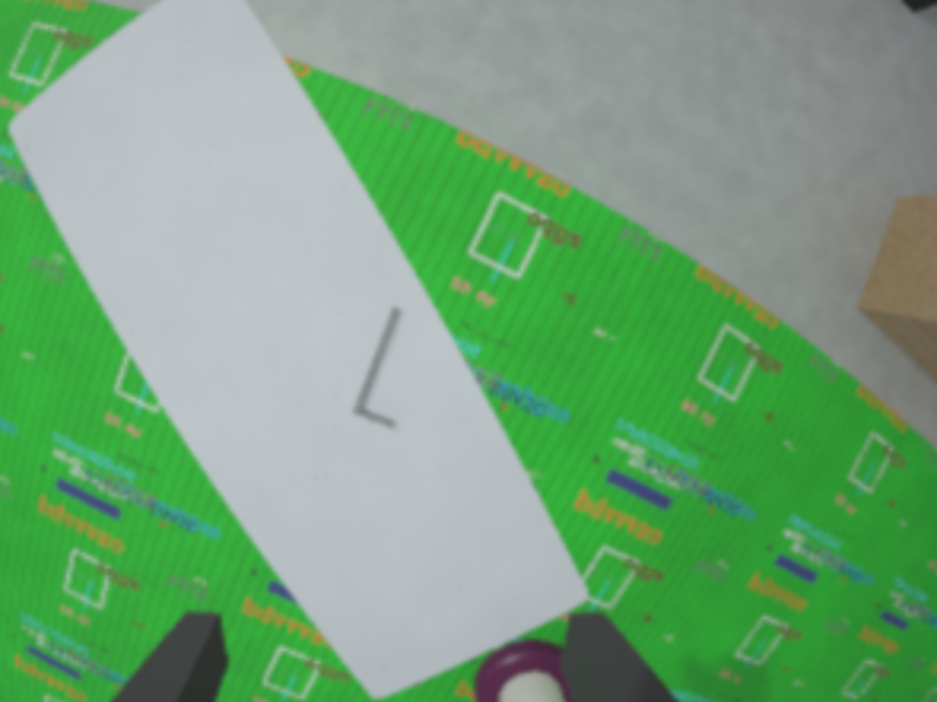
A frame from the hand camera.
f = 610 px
fingers -> the point at (281, 81): lateral, vertical, depth?
76 mm left, 196 mm up and 309 mm forward, gripper frame.
What lateral offset separates the hex key at (373, 373) from the gripper's fingertips?
For the hex key at (373, 373): 15 mm left.
Measured only along the gripper's pointing direction, how far away from the fingertips is the hex key at (373, 373)?
300 mm along the approach axis.
How far must I push the gripper forward so the fingertips line up with the point at (217, 328)?
307 mm in the pointing direction.
Figure out whether the point at (217, 328) lies left or right of the hand.
Left, no doubt.
